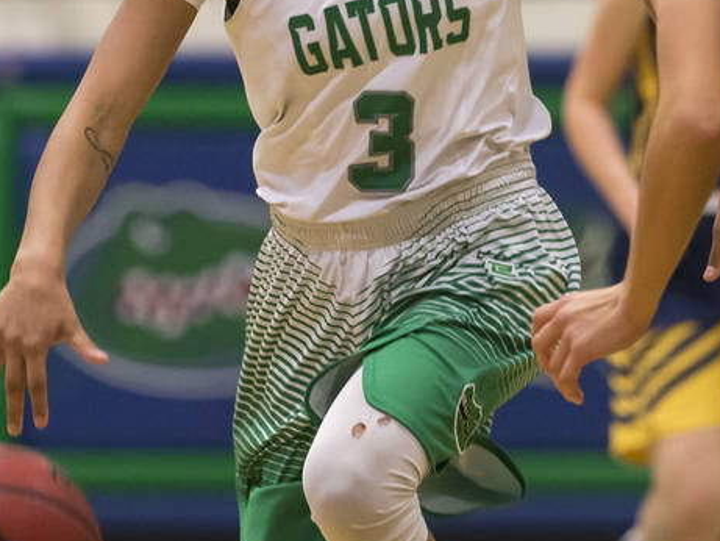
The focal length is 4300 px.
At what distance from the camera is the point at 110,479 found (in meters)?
16.9

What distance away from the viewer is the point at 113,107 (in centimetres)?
669

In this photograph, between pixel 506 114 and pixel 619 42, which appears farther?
pixel 619 42

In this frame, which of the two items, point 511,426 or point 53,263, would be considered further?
point 511,426

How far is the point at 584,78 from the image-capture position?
9.89 m

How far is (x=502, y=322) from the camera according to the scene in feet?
23.0

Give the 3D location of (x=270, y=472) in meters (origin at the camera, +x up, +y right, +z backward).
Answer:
(-0.34, -0.15, -7.25)

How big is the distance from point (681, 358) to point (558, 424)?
7.04 m

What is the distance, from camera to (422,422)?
669 centimetres

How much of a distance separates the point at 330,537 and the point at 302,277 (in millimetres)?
785

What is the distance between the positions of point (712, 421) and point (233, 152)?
293 inches

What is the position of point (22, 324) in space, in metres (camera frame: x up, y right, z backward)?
(-0.08, -0.48, -6.12)

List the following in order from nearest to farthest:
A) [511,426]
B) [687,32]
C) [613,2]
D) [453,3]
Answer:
[687,32] → [453,3] → [613,2] → [511,426]

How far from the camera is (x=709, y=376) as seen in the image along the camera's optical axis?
9745 millimetres

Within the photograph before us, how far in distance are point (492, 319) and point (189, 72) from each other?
9.96 metres

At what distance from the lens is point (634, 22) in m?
9.84

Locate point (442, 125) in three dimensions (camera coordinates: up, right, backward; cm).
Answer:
(24, 14, -712)

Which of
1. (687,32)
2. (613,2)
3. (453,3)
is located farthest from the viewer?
(613,2)

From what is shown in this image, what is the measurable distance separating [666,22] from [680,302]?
4.14 meters

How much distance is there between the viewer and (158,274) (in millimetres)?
16823

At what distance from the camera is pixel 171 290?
16.8 m

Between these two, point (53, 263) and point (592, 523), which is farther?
point (592, 523)

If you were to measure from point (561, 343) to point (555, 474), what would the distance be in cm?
1086
